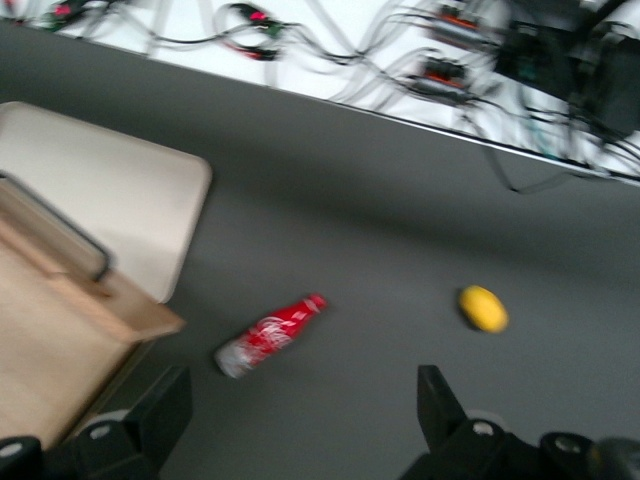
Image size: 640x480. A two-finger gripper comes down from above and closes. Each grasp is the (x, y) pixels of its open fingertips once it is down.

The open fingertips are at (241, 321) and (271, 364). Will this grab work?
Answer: Yes

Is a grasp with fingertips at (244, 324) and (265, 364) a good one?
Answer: Yes

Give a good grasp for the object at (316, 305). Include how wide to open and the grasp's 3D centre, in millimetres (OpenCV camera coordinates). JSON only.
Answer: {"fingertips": [[261, 313], [285, 349]], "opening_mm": 72, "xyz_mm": [-85, 152, 644]}

